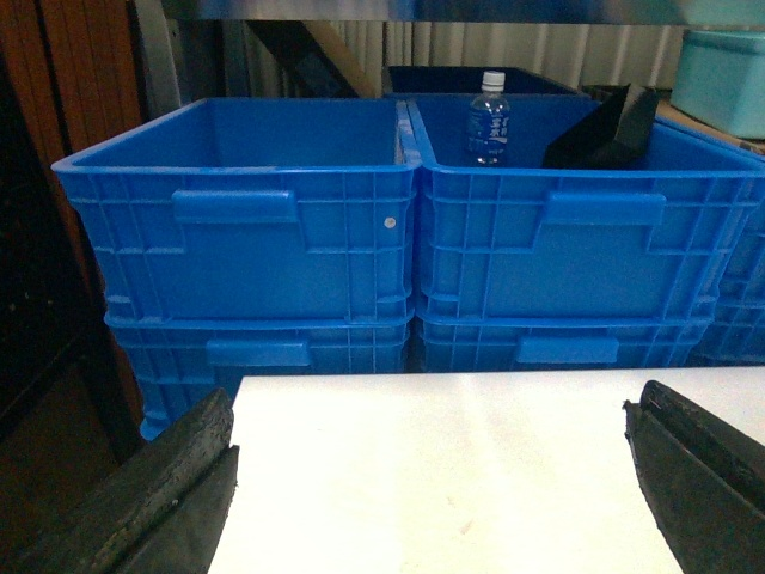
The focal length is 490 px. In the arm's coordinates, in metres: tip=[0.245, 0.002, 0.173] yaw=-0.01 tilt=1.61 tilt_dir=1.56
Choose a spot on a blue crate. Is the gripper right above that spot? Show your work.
Blue crate: pixel (234, 208)
Where the gripper would land: below the picture
Gap right in the picture ≈ -0.138 m
Gap up in the picture ≈ 0.311 m
Picture right, in the arm's axes = (cos(yaw), sin(yaw)) = (cos(-0.01), sin(-0.01)) = (1.000, -0.010)
Picture up, in the arm's axes = (-sin(yaw), cos(yaw)) = (0.010, 1.000)
Move = gap right × picture right + gap up × picture up = -0.138 × (1.000, -0.010) + 0.311 × (0.010, 1.000) = (-0.135, 0.312) m
Goal = tip + move = (0.245, 0.002) + (-0.135, 0.312) = (0.110, 0.314) m
Length of the move = √((-0.135)² + 0.312²) = 0.340 m
Lined up (within 0.02 m)? 0.340 ≥ 0.02, so no
